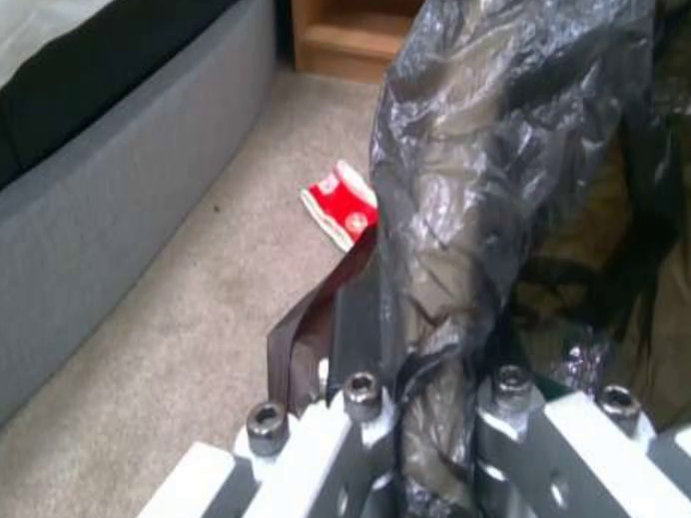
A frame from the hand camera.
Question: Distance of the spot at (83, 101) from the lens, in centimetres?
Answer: Maybe 57.5 cm.

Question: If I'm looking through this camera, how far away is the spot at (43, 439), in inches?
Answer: I'd estimate 22.2 in.

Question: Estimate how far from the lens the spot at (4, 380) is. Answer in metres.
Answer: Approximately 0.539 m.

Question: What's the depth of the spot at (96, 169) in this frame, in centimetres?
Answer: Its depth is about 59.3 cm.

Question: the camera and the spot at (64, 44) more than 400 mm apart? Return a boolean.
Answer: true

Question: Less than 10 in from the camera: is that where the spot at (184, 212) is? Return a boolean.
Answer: false

